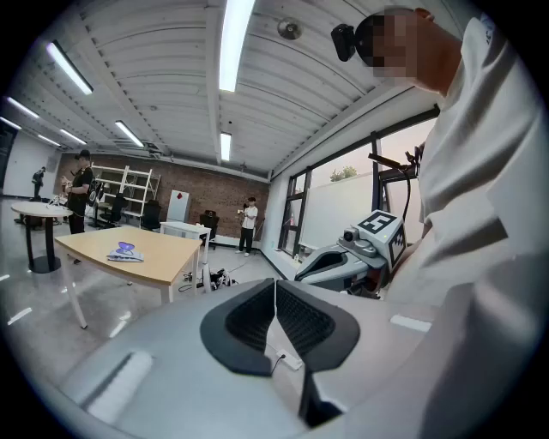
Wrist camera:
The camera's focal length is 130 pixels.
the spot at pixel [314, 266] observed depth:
0.7 feet.
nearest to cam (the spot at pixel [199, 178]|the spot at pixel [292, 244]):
The spot at pixel [292, 244].
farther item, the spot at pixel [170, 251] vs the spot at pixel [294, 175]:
The spot at pixel [294, 175].
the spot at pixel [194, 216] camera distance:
13.6 feet.
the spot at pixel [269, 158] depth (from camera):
12.0 feet.
